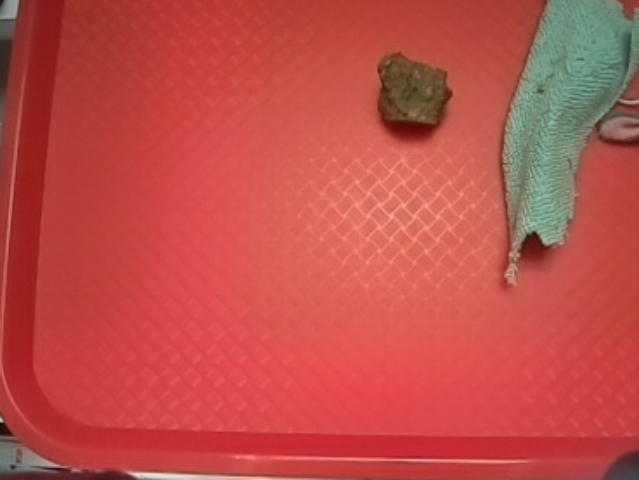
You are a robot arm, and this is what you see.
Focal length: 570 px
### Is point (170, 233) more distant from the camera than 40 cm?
no

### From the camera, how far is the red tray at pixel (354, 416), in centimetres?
around 27 cm

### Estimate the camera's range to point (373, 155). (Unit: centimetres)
around 29 cm

